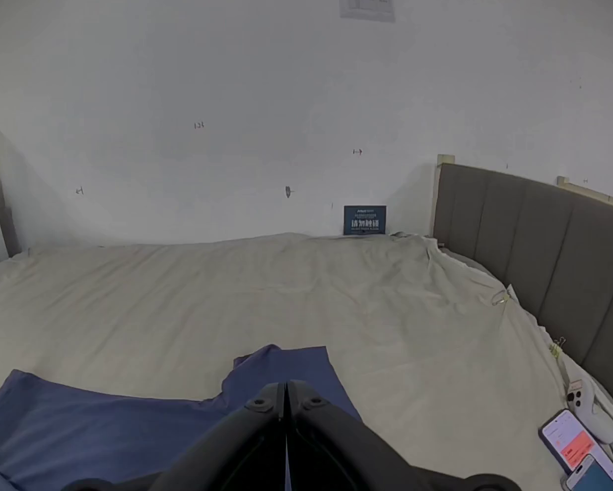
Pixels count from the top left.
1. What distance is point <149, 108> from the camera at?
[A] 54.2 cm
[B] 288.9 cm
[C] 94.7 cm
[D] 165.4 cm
[C] 94.7 cm
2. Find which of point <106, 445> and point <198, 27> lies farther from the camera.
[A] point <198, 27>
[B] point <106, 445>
[A] point <198, 27>
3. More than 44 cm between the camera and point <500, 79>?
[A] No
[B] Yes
[B] Yes
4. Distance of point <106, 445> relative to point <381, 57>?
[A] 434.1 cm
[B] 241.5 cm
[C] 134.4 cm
[C] 134.4 cm
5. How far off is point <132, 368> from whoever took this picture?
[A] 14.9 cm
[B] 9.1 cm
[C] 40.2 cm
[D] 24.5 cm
[C] 40.2 cm
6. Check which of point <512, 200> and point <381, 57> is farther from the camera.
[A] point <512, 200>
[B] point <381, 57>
[B] point <381, 57>
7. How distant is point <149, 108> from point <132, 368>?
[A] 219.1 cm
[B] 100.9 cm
[B] 100.9 cm
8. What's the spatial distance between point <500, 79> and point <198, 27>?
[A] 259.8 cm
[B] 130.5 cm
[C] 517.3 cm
[B] 130.5 cm
